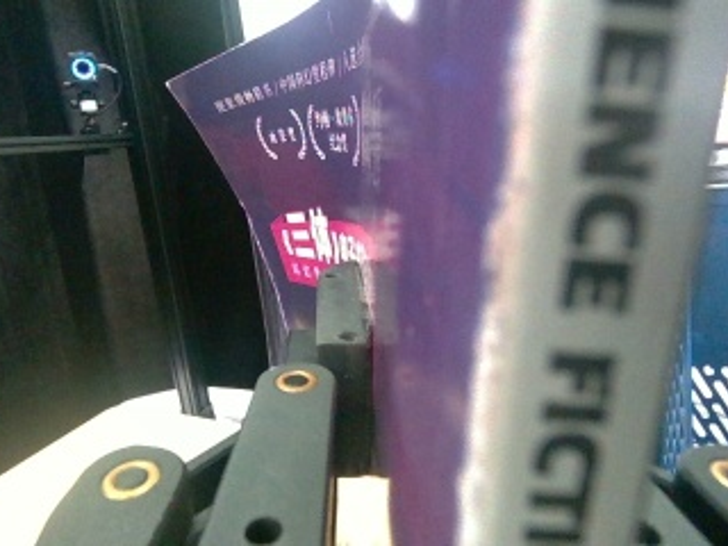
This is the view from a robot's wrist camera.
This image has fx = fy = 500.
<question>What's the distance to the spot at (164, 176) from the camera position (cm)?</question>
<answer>Approximately 152.3 centimetres.</answer>
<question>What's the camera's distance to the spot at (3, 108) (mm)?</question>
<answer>Approximately 1197 millimetres.</answer>
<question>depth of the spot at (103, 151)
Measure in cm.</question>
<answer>Approximately 142.6 centimetres.</answer>
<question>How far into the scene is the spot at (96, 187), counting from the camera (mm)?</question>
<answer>Approximately 1449 millimetres.</answer>
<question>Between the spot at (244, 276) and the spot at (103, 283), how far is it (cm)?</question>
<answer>Approximately 43.2 centimetres.</answer>
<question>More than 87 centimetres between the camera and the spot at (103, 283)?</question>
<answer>Yes.</answer>
